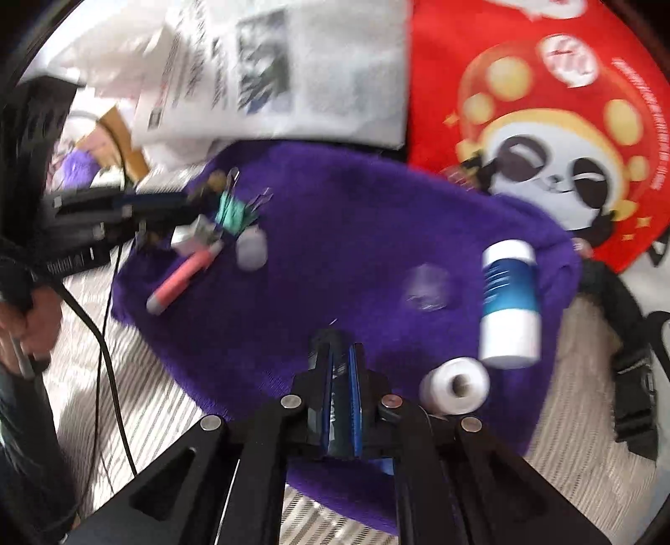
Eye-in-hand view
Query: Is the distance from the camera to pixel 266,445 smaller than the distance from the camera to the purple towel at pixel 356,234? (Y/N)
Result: Y
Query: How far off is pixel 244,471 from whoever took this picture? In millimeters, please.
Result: About 48 millimeters from the camera.
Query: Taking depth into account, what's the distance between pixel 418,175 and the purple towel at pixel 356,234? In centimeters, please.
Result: roughly 6.6 centimeters
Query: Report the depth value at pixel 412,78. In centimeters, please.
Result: 12.8 centimeters from the camera.
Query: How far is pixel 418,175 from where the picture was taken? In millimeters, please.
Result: About 173 millimeters from the camera.
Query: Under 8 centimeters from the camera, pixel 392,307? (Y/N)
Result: N
